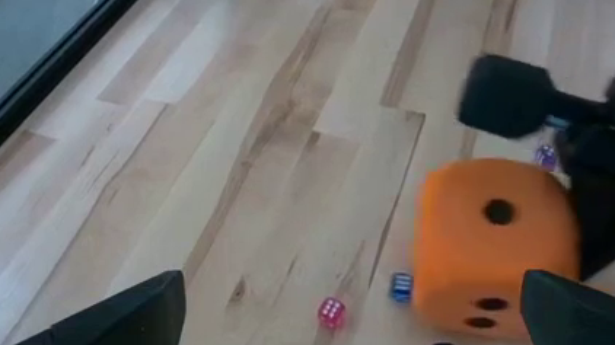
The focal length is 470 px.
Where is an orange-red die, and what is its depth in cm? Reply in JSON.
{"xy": [493, 254], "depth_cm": 22.9}
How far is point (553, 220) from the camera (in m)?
0.235
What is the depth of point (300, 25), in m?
0.487
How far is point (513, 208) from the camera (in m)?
0.242
